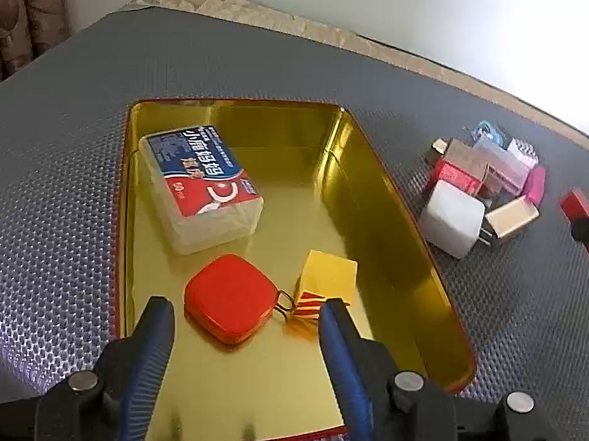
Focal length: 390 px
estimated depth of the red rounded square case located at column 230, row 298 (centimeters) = 21.3
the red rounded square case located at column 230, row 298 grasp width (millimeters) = 47
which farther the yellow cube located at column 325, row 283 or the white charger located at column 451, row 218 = white charger
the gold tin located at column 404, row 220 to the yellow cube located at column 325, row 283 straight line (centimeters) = 7.0
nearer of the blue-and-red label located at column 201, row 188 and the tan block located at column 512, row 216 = blue-and-red label
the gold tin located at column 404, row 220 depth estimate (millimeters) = 235
